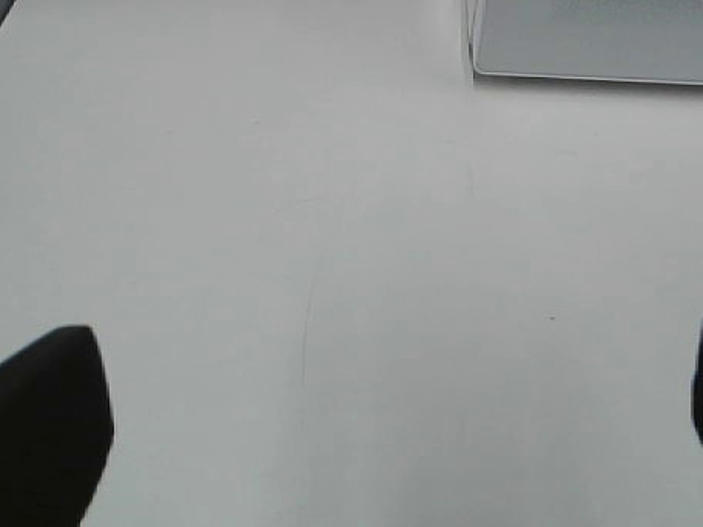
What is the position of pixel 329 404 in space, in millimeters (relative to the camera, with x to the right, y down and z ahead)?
(-11, 72, 397)

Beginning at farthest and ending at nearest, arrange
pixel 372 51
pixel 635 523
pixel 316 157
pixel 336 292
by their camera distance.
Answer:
1. pixel 372 51
2. pixel 316 157
3. pixel 336 292
4. pixel 635 523

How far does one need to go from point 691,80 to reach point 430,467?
32.9 centimetres

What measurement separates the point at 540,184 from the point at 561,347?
0.118 metres

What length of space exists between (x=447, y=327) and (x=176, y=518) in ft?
0.542

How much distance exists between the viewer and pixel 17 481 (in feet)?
0.331

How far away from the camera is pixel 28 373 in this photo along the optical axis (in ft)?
0.342

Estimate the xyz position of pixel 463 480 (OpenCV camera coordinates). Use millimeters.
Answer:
(54, 104, 374)

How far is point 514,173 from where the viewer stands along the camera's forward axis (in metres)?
0.487

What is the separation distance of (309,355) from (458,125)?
19.9 centimetres

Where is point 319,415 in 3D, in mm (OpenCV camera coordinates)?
(-16, 77, 394)

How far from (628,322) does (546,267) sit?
0.182ft

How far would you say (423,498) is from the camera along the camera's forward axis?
14.52 inches

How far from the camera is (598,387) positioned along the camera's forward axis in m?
0.400

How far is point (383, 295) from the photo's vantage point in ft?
1.428

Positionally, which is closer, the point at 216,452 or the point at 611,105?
the point at 216,452

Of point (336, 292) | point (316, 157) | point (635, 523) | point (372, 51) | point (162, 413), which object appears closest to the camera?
point (635, 523)

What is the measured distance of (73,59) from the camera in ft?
1.820

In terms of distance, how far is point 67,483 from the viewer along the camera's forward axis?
11.3 cm

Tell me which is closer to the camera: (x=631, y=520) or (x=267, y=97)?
(x=631, y=520)

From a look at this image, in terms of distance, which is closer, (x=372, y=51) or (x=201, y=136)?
(x=201, y=136)

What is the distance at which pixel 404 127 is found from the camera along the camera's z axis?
0.513 metres

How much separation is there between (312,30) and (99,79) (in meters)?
0.157
